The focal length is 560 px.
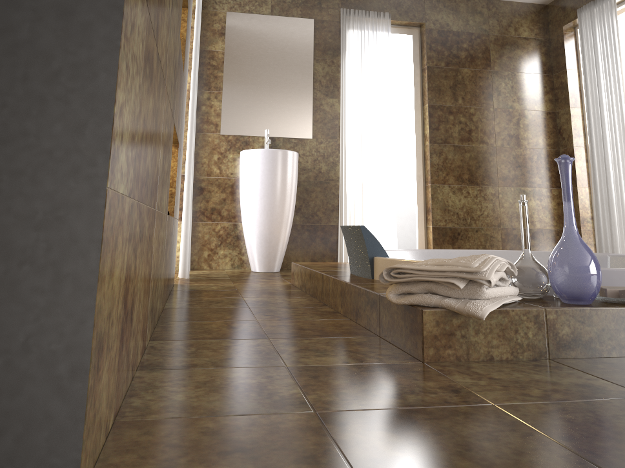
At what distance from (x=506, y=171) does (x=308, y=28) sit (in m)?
2.18

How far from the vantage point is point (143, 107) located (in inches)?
41.1

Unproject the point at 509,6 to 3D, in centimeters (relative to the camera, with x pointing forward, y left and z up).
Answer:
(503, -190, 215)

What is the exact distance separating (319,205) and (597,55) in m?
2.63

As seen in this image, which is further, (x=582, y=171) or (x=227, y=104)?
(x=582, y=171)

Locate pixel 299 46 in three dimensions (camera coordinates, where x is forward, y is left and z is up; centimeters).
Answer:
(462, 11, 160)

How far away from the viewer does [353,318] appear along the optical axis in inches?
81.7

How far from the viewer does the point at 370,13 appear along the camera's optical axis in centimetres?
472

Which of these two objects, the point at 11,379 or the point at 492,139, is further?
the point at 492,139

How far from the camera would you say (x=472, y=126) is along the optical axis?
4.95 m

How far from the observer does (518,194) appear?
5.03 metres

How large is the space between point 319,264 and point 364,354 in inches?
66.6

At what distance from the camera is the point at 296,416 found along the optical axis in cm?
104

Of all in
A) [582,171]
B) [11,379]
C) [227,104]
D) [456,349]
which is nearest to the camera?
[11,379]

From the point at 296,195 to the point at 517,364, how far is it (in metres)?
3.30

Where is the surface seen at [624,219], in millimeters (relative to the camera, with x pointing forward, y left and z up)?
(4350, -2366, 116)

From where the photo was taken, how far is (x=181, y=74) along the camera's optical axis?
2.43m

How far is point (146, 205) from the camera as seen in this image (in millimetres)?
1269

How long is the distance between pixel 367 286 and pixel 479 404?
35.3 inches

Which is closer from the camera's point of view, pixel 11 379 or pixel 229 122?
pixel 11 379

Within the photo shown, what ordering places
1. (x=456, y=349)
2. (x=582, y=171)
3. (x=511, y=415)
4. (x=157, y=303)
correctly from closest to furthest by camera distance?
(x=511, y=415) → (x=456, y=349) → (x=157, y=303) → (x=582, y=171)

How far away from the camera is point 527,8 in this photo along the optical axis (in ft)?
16.6

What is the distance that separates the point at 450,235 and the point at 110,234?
14.4ft
